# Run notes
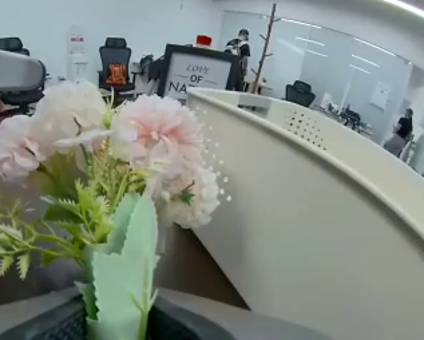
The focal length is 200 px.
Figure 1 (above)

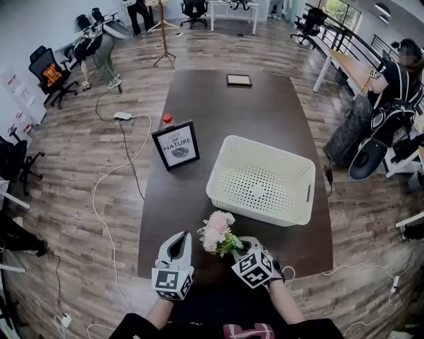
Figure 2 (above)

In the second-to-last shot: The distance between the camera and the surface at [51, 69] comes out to 2.28 metres.
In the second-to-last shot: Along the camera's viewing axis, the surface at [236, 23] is 4.85 metres out.
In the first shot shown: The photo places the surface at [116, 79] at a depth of 2.88 metres.
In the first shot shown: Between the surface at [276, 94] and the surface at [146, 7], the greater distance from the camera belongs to the surface at [276, 94].
